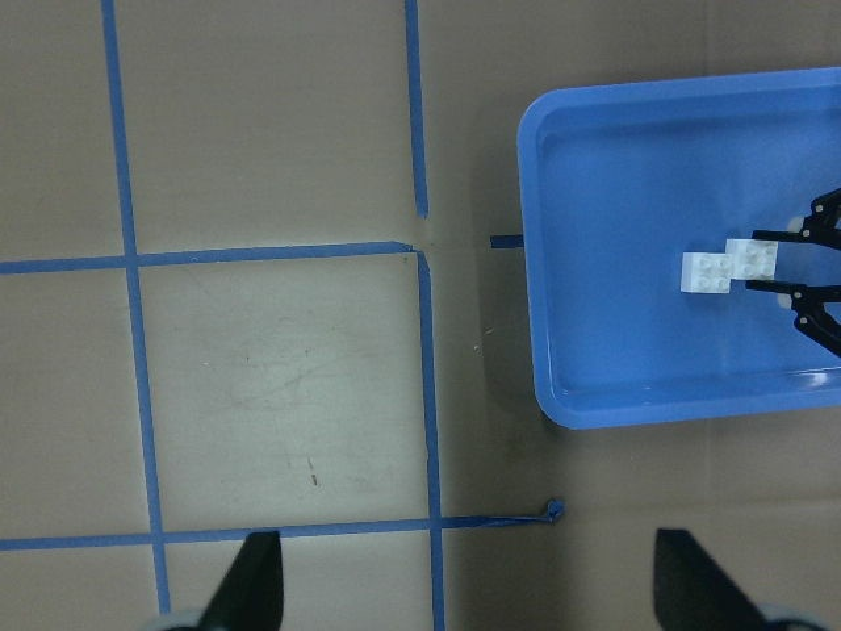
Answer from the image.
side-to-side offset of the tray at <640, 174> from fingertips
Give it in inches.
Lining my fingers up with the tray at <640, 174> takes a sideways move of 6.5 in right.
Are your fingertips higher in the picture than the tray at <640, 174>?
No.
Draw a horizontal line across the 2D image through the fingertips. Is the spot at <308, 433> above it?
Yes.
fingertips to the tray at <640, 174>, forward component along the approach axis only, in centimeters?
The gripper's remaining advance to be level with the tray at <640, 174> is 35.6 cm.
